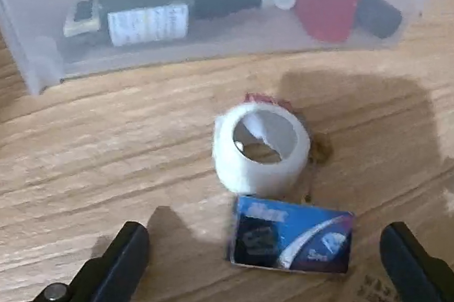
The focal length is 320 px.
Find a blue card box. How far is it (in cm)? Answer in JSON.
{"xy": [291, 240], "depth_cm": 11.6}
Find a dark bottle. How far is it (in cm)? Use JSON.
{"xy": [159, 8], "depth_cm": 14.1}
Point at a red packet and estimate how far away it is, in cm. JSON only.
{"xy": [325, 0], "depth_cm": 16.7}
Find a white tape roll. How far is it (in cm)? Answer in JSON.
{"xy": [259, 148], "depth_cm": 15.5}
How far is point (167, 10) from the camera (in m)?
0.144
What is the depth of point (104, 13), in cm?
13.1
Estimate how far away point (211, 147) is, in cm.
15.1
